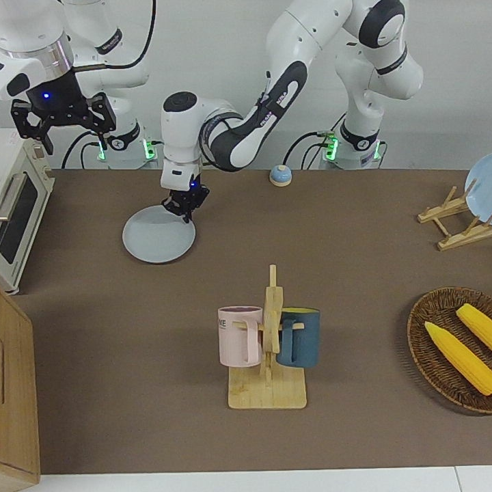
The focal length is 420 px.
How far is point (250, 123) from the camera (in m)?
0.837
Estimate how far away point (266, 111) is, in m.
0.833
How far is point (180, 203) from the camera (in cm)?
104.9
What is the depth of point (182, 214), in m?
1.090
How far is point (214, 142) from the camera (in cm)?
85.2
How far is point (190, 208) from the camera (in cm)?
108.5
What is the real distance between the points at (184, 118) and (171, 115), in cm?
2.6
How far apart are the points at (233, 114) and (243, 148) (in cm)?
9.4
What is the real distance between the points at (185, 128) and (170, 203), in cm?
23.5
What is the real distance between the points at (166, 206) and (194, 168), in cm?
14.1
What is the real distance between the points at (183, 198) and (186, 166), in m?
0.119
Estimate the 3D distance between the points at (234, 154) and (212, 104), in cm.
12.7
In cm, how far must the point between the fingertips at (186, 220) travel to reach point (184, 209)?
5.9
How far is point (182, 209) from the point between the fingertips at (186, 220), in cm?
6.7
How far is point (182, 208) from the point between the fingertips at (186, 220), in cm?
7.1
